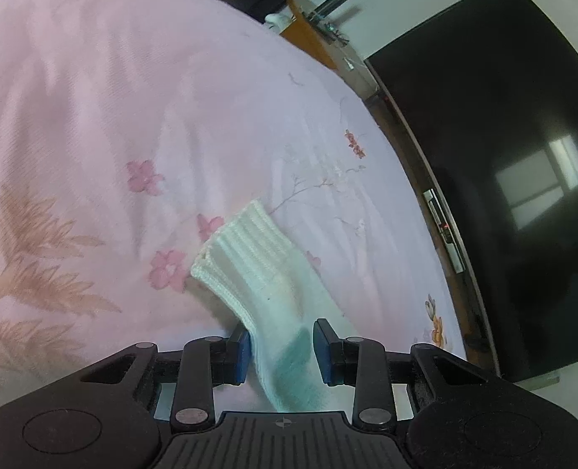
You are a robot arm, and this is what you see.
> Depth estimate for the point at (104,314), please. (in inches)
Approx. 3.3 inches.
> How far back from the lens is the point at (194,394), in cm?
Approx. 6.6 centimeters.
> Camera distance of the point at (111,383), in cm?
Approx. 7.1 centimeters.
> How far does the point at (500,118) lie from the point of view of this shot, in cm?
Approx. 72.9 centimeters.
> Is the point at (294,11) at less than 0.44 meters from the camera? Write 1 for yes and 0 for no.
0
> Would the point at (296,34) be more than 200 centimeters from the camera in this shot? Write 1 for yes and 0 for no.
0
